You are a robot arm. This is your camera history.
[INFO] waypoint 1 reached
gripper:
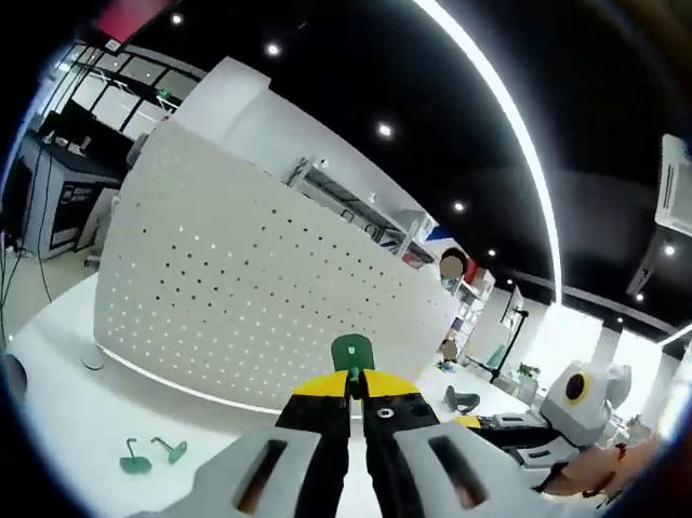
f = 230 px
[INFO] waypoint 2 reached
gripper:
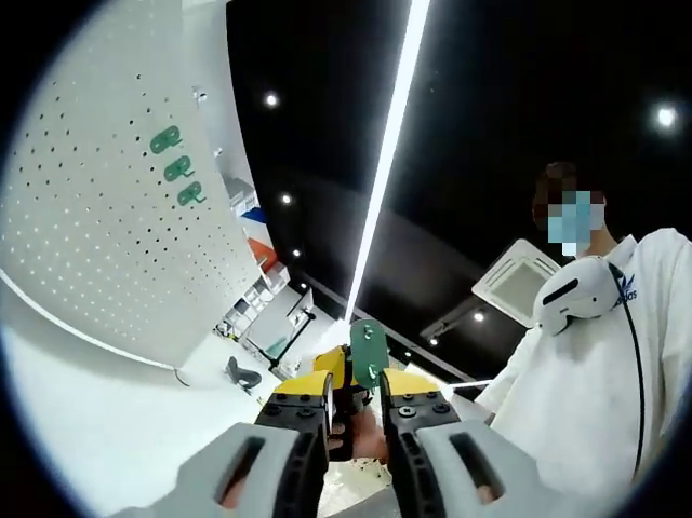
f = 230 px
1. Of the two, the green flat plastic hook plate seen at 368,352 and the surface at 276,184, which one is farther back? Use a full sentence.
Of the green flat plastic hook plate seen at 368,352 and the surface at 276,184, the more distant from the viewpoint is the surface at 276,184.
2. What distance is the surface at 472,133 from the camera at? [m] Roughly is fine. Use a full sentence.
Looking through the camera, the surface at 472,133 is about 1.6 metres away.
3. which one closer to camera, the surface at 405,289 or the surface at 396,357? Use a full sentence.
The surface at 405,289 and the surface at 396,357 differ in depth, and the closer of them is the surface at 405,289.
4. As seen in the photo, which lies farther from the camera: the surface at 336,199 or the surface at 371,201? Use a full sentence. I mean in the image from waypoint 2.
Of the two, the surface at 336,199 and the surface at 371,201, the farther is the surface at 336,199.
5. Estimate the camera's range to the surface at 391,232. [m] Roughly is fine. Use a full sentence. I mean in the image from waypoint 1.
Along the camera's viewing axis, the surface at 391,232 is 3.2 metres out.
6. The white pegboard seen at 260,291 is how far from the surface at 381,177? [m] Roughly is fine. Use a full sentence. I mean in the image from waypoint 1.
Measured in 3D, the distance from the surface at 381,177 to the white pegboard seen at 260,291 is 3.2 metres.
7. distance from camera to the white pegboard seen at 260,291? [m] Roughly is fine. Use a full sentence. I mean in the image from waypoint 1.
The z-distance from the camera to the white pegboard seen at 260,291 is 0.3 metres.
